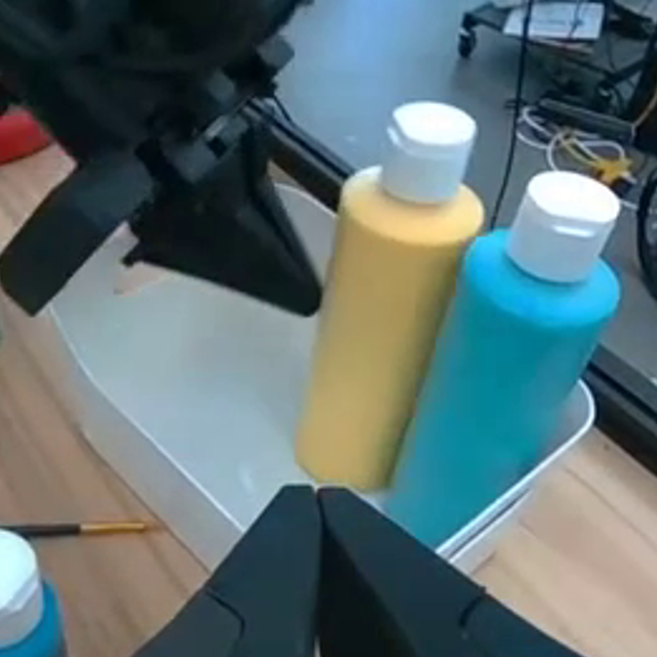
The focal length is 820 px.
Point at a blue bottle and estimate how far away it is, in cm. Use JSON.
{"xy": [537, 290], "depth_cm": 24.7}
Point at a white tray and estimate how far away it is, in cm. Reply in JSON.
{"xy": [190, 356], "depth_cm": 42.2}
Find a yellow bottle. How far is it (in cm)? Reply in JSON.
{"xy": [409, 205], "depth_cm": 27.6}
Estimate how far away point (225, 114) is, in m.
0.31
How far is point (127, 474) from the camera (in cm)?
35.6
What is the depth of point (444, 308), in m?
0.29
